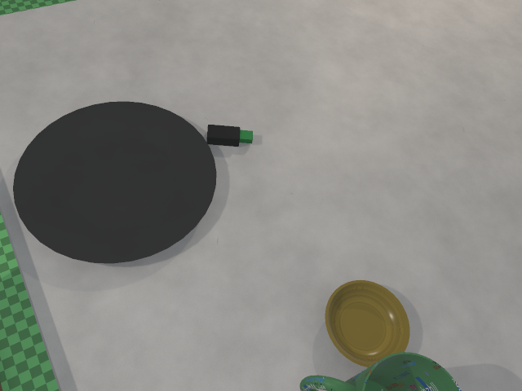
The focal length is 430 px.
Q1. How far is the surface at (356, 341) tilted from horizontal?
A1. Around 1 degree.

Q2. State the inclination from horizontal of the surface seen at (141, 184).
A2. Around 0 degrees.

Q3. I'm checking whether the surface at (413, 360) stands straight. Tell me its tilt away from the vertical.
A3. Around 1 degree.

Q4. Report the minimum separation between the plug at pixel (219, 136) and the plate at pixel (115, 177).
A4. Around 0.4 cm.

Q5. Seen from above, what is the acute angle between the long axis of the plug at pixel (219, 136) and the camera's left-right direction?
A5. Around 0 degrees.

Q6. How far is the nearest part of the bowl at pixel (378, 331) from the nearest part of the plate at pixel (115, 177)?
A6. Around 15.5 cm.

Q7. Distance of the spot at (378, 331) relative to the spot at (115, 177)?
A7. Around 32.6 cm.

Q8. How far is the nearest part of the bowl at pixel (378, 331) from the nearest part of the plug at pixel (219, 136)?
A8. Around 20.5 cm.

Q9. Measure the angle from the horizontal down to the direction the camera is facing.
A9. Around 58 degrees.

